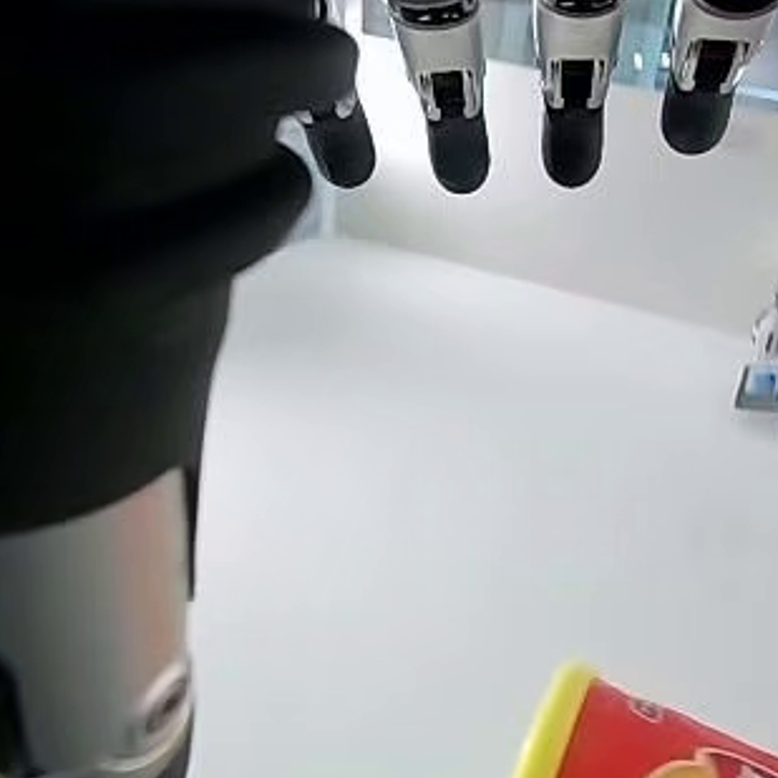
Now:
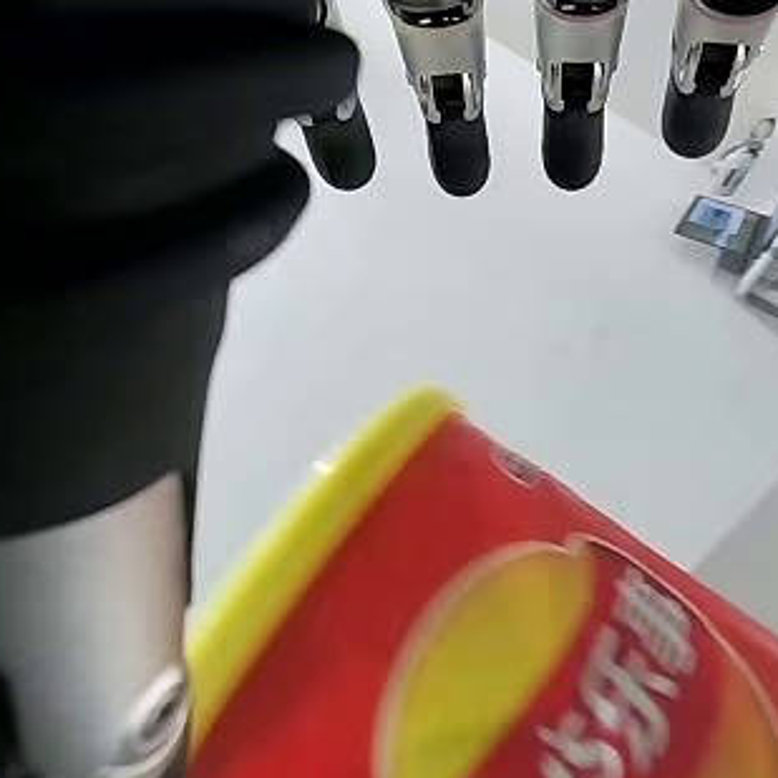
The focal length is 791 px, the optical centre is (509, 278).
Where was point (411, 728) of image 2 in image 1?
out of view
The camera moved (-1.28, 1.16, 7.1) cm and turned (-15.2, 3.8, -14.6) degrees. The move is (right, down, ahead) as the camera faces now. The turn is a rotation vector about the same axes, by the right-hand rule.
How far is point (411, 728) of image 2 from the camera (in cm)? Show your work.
Same point in image 1: out of view, so can't triangulate
Depth by eye: about 9.4 cm
